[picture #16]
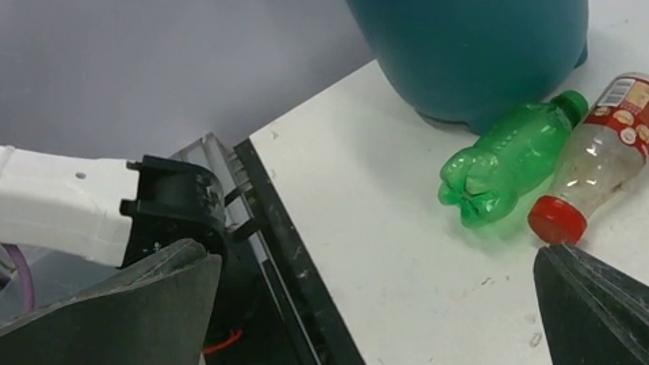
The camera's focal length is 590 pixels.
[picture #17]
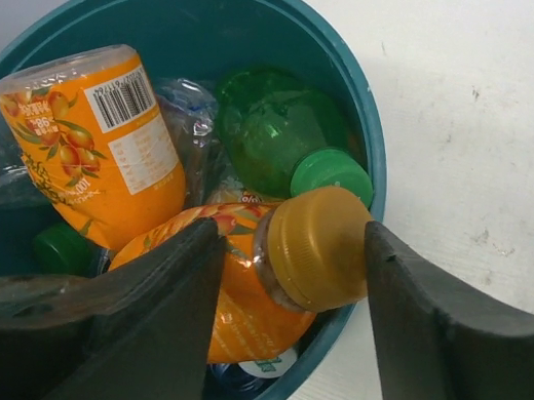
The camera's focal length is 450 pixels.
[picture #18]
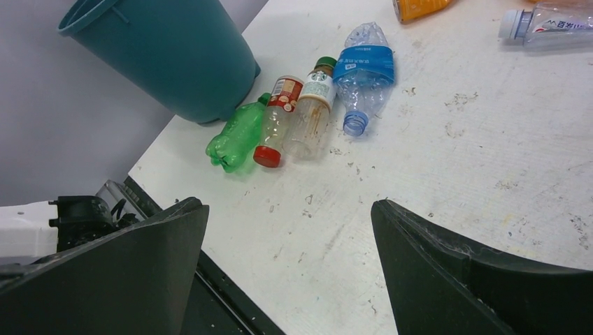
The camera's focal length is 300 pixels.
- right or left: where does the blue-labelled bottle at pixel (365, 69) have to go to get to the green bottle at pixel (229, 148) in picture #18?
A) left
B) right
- A
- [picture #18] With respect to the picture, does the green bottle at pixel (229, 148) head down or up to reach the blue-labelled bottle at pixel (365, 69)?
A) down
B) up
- B
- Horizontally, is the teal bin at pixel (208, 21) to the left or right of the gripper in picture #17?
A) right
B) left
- B
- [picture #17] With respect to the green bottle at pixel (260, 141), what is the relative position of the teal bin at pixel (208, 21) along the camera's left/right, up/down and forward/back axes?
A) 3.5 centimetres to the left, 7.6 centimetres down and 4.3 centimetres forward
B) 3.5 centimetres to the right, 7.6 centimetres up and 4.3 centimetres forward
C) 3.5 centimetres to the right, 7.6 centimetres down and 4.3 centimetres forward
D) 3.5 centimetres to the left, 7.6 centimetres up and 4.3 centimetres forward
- D
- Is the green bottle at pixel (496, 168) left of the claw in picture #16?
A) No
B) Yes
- A
